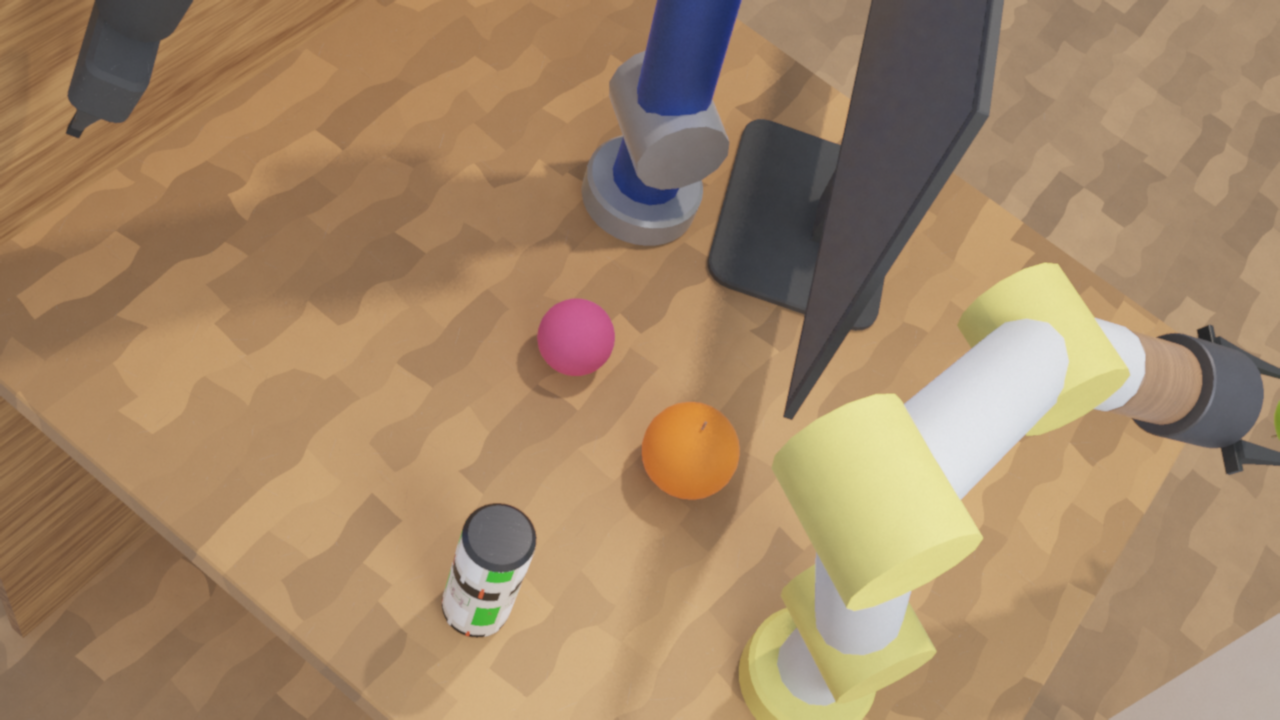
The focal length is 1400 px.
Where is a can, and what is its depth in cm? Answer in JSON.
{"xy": [488, 569], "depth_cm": 96.6}
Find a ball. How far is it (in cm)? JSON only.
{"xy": [576, 337], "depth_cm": 116.9}
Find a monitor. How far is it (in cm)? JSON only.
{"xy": [875, 181], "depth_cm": 106.2}
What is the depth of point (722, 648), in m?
1.12
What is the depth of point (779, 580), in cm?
116.1
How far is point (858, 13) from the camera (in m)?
2.65
